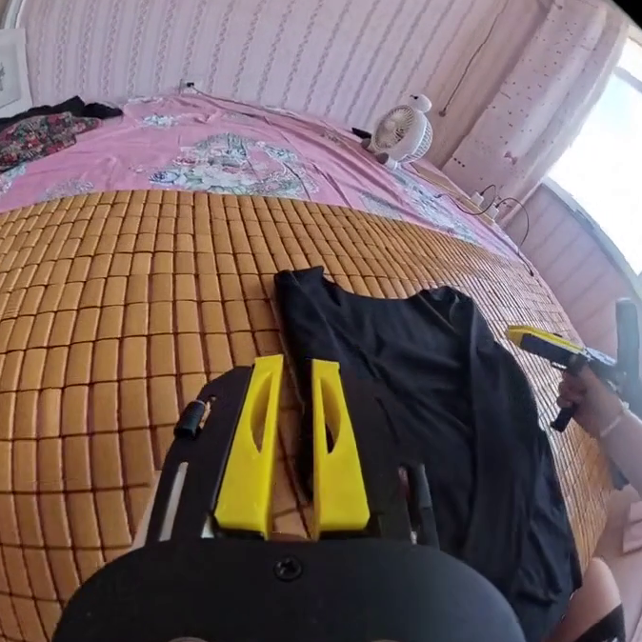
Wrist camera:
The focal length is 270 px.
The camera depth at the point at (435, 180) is 122.8 centimetres.
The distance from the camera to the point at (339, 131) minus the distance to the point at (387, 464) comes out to 106.9 centimetres.
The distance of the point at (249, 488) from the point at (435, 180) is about 152.9 centimetres.
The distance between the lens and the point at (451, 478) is 21.3 centimetres.
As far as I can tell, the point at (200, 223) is 35.2 centimetres from the camera.
